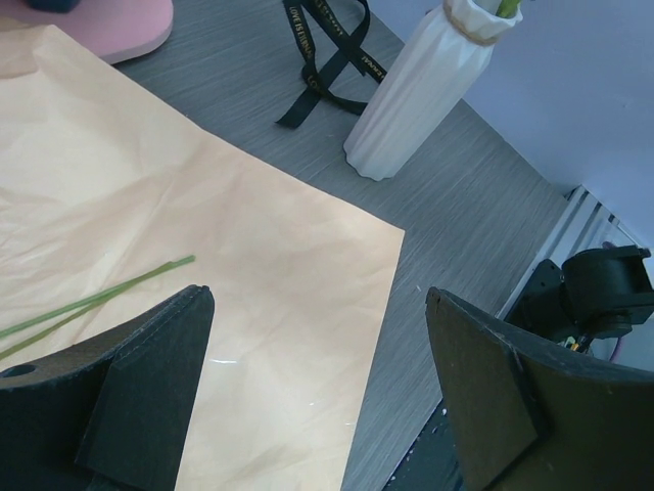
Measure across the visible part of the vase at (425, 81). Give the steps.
True size ≈ 7.6 cm
Edges: (397, 60), (455, 104)
Size in the image = √((455 - 397)² + (104 - 60)²) = 73 px
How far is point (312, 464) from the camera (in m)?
0.355
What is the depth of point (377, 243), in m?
0.484
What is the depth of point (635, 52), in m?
0.537
